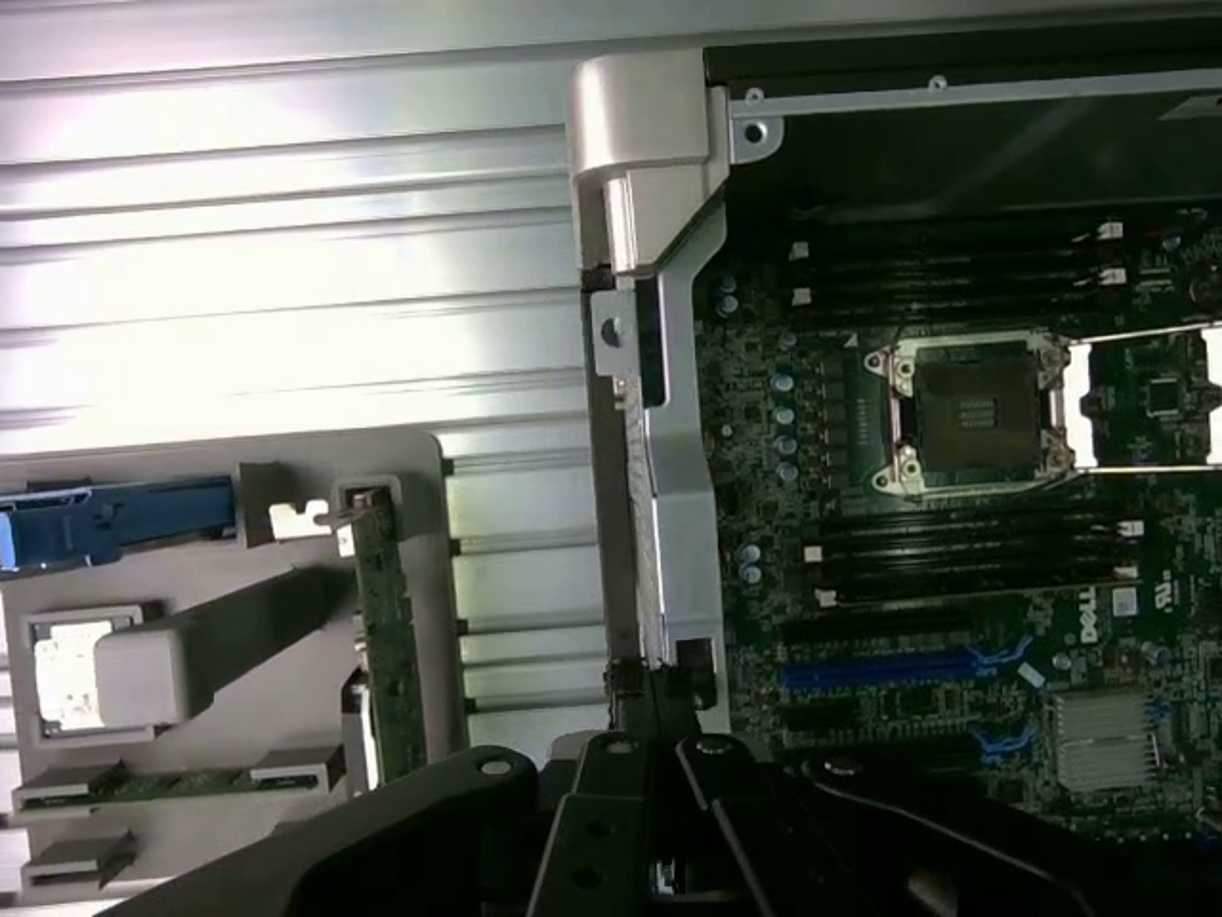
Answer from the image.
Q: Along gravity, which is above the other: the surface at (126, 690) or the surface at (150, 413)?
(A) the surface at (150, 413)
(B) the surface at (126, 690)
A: B
